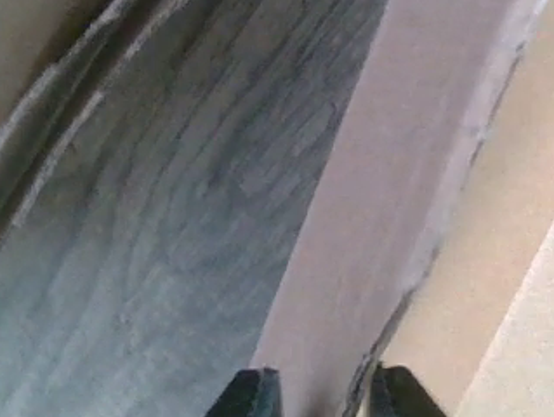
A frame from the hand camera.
Judging from the image, how far is the surface at column 66, row 2 from the surface at column 252, row 325?
Answer:
Somewhere around 12.9 cm.
What's the depth to the surface at column 270, row 4?
Answer:
Its depth is about 22.7 cm.
please estimate depth for the surface at column 513, row 285
Answer:
19.4 cm, roughly.
